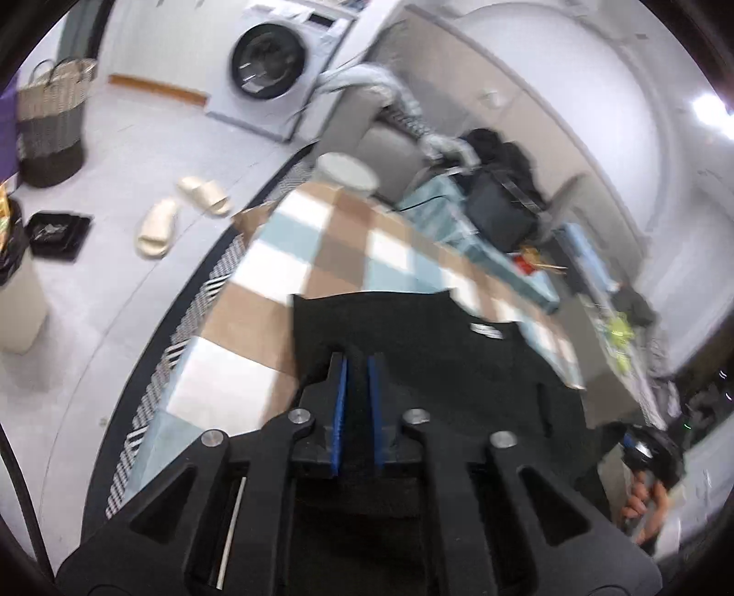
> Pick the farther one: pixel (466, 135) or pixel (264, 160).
Pixel (466, 135)
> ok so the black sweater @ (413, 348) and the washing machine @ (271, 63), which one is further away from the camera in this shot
The washing machine
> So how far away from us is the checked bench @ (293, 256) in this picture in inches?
12.6 inches
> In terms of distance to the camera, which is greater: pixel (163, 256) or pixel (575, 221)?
Pixel (575, 221)
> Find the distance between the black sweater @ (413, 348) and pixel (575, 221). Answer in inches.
122.6 inches
